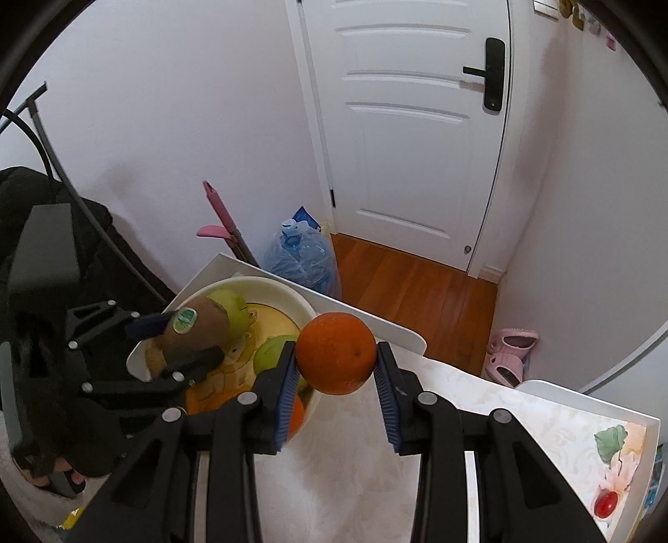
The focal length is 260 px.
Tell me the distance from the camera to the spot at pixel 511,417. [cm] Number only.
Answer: 6.1
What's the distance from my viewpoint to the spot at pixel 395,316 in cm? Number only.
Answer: 109.6
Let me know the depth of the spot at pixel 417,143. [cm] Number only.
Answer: 84.3
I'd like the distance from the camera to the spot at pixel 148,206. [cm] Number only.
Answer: 54.5
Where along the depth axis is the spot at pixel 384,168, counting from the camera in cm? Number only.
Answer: 100.9
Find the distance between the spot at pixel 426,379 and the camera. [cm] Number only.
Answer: 21.2
